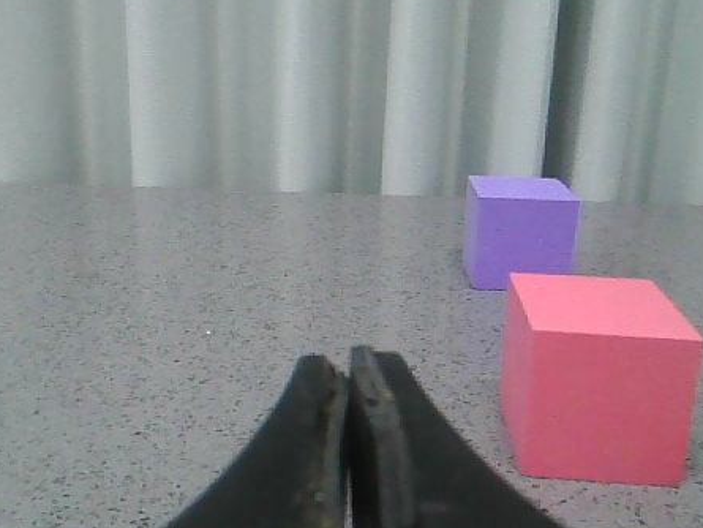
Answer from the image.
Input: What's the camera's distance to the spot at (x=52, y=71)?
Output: About 69.8 centimeters
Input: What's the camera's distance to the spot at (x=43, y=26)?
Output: About 68.2 centimeters
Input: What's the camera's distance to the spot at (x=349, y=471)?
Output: About 11.3 centimeters
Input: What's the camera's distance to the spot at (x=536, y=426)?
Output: About 29.5 centimeters
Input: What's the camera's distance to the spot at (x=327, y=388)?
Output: About 10.7 centimeters
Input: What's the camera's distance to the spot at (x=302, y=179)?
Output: About 71.0 centimeters
